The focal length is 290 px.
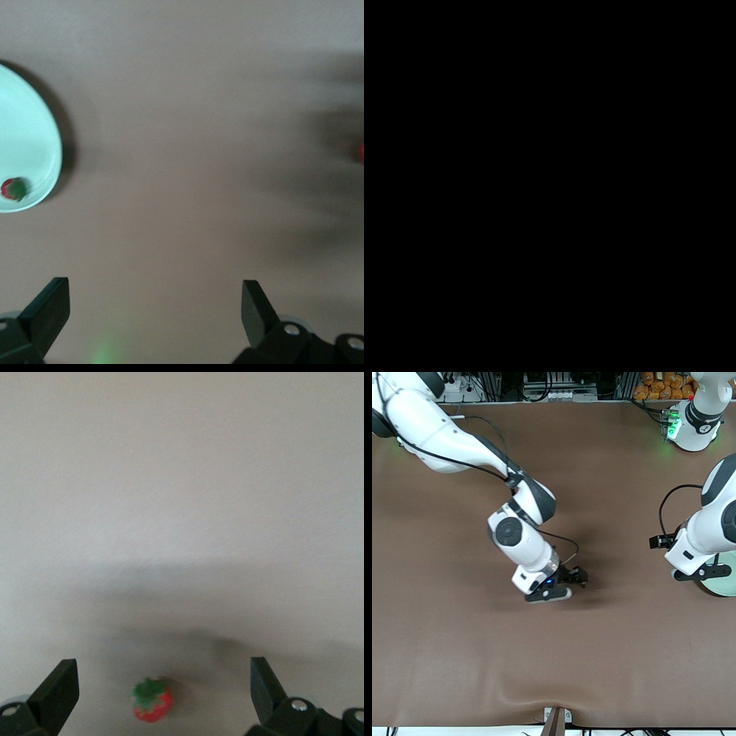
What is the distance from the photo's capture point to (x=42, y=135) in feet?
1.21

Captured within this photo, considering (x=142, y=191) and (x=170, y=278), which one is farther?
(x=170, y=278)

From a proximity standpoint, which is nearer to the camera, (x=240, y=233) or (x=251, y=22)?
(x=251, y=22)

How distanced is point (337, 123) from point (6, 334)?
37.6cm

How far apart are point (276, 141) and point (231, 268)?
202 millimetres

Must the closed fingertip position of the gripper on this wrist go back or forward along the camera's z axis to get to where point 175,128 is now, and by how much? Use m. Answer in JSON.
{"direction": "forward", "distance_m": 0.201}

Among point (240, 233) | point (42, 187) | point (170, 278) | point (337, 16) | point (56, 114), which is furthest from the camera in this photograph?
point (170, 278)

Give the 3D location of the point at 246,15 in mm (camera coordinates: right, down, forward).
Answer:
(69, -176, 313)

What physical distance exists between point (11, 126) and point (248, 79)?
29.9 centimetres

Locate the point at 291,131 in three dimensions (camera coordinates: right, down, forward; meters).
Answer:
(0.133, -0.061, 0.360)

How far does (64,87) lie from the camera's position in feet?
1.15

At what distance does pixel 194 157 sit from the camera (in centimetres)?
37.8

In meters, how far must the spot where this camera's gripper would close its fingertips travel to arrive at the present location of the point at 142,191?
0.25

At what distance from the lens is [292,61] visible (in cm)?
32.9

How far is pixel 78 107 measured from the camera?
0.36m

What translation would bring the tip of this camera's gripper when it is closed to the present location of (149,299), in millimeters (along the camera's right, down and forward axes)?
(-39, 129, 316)

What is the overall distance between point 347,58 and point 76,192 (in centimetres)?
37.1

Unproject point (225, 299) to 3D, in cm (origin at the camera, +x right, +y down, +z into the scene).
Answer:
(7.0, 19.0, 47.2)

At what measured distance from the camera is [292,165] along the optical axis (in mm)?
377

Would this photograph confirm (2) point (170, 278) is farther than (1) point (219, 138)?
Yes

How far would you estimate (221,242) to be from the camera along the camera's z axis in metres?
0.43

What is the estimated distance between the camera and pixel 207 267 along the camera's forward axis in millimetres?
448

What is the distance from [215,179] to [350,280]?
0.27m

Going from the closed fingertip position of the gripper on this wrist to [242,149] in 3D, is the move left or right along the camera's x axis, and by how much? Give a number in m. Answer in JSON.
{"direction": "right", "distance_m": 0.090}

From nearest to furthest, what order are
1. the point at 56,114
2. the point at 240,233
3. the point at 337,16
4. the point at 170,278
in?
the point at 337,16, the point at 56,114, the point at 240,233, the point at 170,278

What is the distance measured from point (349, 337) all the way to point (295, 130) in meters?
0.29

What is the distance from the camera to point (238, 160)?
0.38 metres
